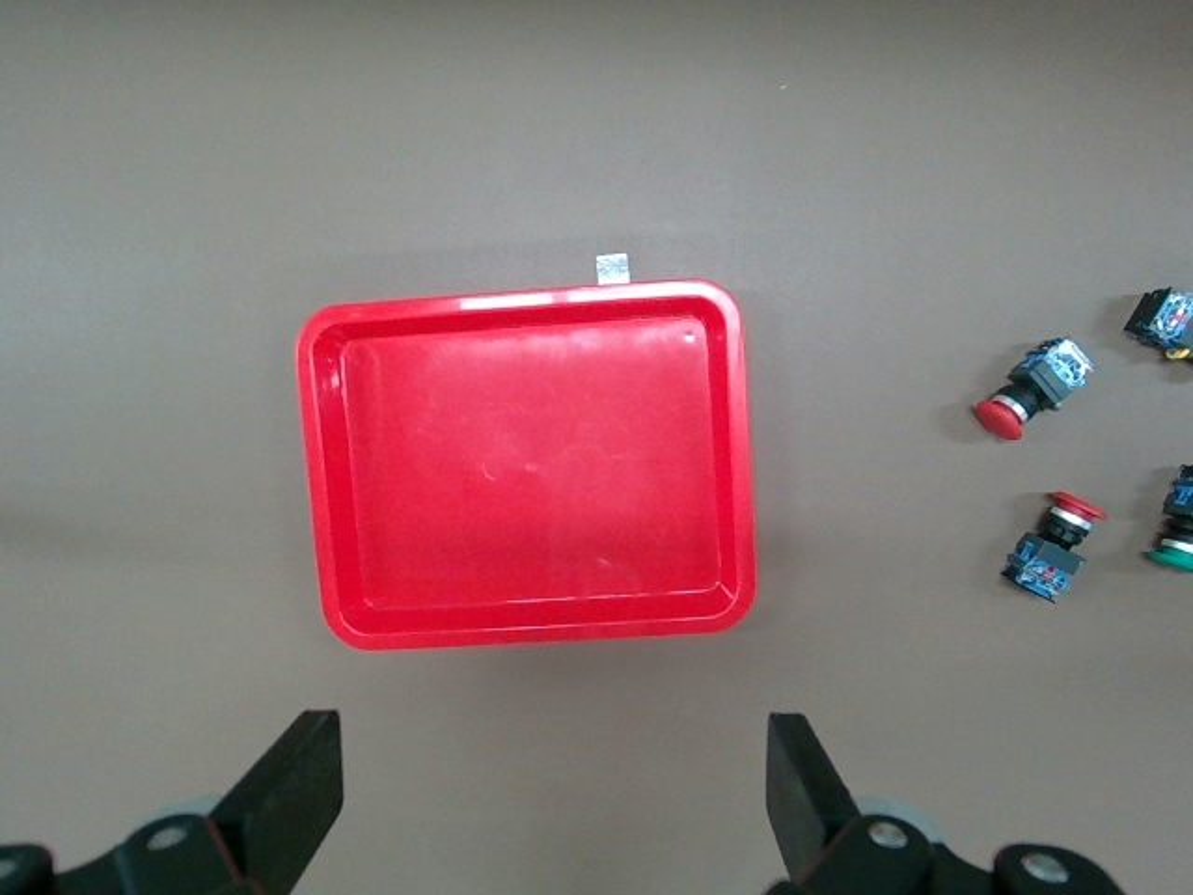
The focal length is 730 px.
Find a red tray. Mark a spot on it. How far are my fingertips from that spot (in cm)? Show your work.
Where the fingertips would meet: pixel (557, 728), depth: about 16.4 cm
Red tray: pixel (315, 468), depth: about 54.4 cm
Forward = object depth - fingertip depth = 54.4 - 16.4 = 38.0 cm
Right of the fingertips: about -20.6 cm
Down from the fingertips: about -5.2 cm
Total distance = sqrt(forward^2 + right^2 + down^2) = sqrt(38.0^2 + (-20.6)^2 + (-5.2)^2) = 43.5 cm
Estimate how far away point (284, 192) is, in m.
0.555
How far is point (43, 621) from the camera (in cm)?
59.4
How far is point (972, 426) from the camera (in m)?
0.559
